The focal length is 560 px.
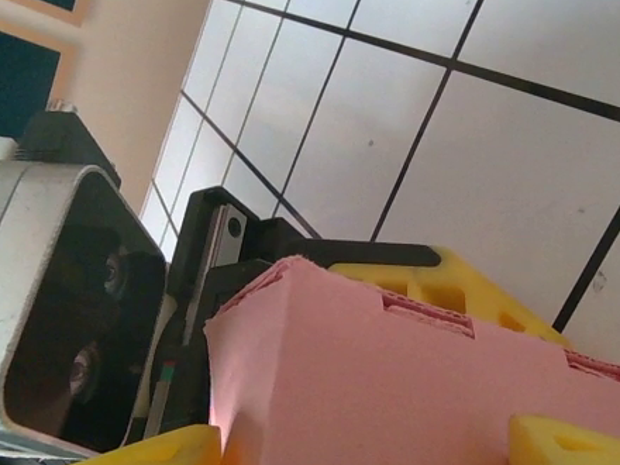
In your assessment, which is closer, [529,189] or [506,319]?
[506,319]

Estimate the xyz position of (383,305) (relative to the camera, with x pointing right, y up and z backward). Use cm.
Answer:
(1.2, -1.2, -9.0)

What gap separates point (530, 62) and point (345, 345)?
0.481 ft

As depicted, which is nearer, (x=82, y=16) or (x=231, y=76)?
(x=231, y=76)

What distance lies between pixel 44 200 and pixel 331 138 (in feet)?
0.709

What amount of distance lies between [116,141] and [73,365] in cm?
59.2

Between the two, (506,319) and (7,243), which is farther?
(506,319)

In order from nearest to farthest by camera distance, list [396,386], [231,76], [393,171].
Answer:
[396,386]
[393,171]
[231,76]

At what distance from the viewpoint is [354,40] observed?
29.7cm

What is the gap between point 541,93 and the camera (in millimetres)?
180

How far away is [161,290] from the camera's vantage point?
14.1cm

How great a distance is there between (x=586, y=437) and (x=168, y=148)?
54.9 cm

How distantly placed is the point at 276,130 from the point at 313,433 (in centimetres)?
30.0

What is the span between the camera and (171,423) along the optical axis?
0.435ft

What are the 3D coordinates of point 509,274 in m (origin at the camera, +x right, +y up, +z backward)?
(0.065, -0.014, -0.177)

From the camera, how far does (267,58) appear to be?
40.1 cm

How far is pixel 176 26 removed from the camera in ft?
2.030

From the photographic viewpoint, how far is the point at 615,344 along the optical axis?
0.463ft

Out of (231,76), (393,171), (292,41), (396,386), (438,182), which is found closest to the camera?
(396,386)

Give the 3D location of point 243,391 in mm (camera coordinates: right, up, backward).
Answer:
(-10, -24, -86)

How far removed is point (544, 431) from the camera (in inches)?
3.12

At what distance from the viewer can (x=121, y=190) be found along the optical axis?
0.676m

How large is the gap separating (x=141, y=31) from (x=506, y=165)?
527mm
